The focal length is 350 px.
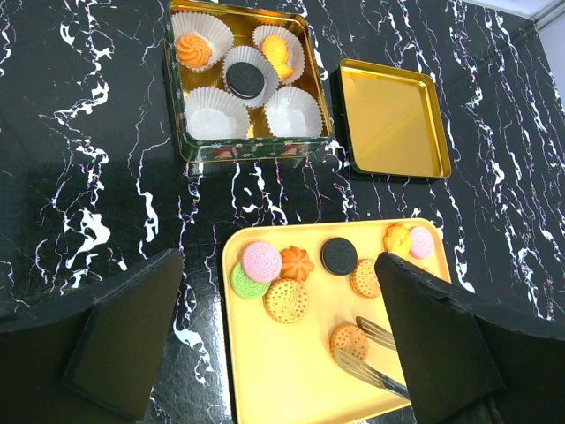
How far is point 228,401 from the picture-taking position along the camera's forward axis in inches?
13.40

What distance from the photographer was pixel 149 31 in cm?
40.6

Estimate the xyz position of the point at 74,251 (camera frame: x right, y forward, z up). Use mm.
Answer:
(-198, 322, -34)

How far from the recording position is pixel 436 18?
0.620 meters

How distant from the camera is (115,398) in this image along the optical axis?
0.296 feet

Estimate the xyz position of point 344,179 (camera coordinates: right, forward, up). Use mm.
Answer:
(81, 458, 47)

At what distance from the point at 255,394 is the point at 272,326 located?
68mm

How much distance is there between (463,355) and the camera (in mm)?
82

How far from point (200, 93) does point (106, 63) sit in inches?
4.31

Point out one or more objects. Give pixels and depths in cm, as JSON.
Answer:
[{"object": "gold tin", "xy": [248, 152], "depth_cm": 38.8}, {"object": "yellow tray", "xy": [282, 379], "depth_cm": 36.2}, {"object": "orange flower", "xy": [298, 264], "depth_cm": 38.8}, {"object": "yellow fish", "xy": [395, 237], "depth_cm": 44.4}, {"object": "tan cookie", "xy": [349, 340], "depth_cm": 39.1}]

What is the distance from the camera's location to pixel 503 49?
680 mm

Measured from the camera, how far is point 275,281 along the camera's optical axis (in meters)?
0.384

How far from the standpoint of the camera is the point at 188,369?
334 mm

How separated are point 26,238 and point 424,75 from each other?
1.886 ft

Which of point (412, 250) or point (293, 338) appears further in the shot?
point (412, 250)

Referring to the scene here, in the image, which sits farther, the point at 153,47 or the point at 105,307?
the point at 153,47

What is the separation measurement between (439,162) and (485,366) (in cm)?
51.1

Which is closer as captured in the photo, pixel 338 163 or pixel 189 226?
pixel 189 226
